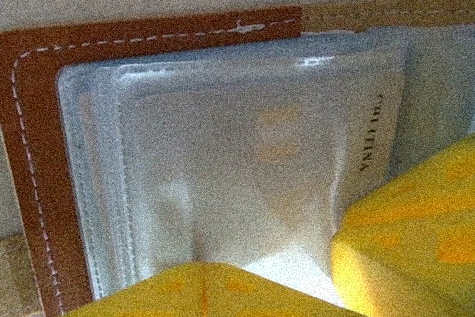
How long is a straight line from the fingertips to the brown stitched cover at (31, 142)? 0.047 m
